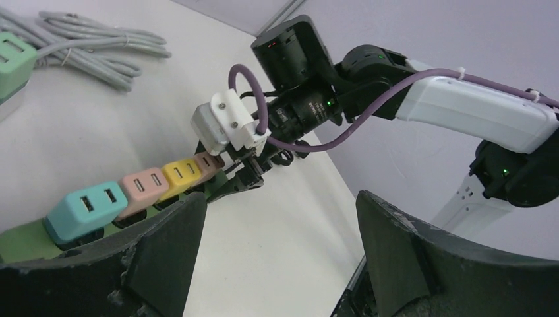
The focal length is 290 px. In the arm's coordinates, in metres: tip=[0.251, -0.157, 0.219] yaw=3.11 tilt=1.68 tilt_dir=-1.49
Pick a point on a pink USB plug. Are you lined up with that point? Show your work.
Pink USB plug: pixel (144, 185)
Where the gripper would land, going straight down: (115, 310)
Gap right in the image ≈ -0.038 m, after correcting for the viewing angle (in raw pixels, the point is right of the landing spot)
Gap up in the image ≈ 0.072 m
Image right, in the arm's axes = (cos(yaw), sin(yaw)) = (cos(3.11), sin(3.11)) = (-1.000, 0.032)
Image up, in the arm's axes = (-sin(yaw), cos(yaw)) = (-0.032, -1.000)
Move = gap right × image right + gap up × image up = -0.038 × (-1.000, 0.032) + 0.072 × (-0.032, -1.000) = (0.036, -0.073) m
Goal = tip + move = (0.251, -0.157) + (0.036, -0.073) = (0.287, -0.230) m
Length of the move = √(0.036² + (-0.073)²) = 0.081 m
Lined up (within 0.02 m)? 0.081 ≥ 0.02, so no
